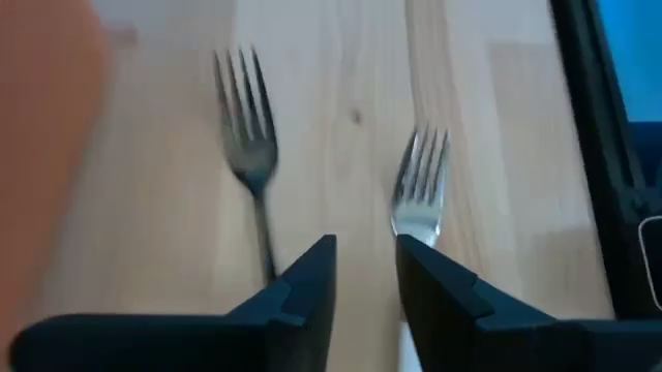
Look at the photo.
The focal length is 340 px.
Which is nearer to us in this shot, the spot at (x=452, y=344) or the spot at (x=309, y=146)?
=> The spot at (x=452, y=344).
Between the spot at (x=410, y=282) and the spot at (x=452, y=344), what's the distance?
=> Around 1.0 inches.
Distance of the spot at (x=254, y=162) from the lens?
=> Around 6.1 inches.
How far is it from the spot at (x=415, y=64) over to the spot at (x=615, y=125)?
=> Around 4.5 inches.
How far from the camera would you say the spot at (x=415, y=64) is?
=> Around 7.0 inches.
